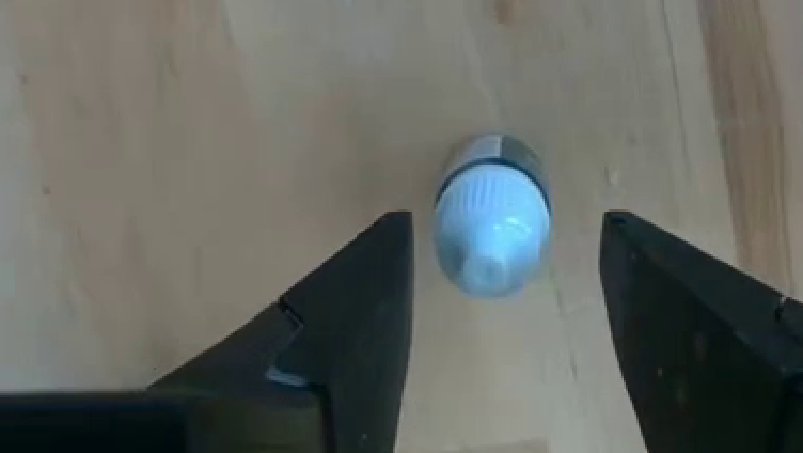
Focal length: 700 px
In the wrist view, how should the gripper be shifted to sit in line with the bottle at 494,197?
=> left: 0.5 centimeters; up: 1.1 centimeters
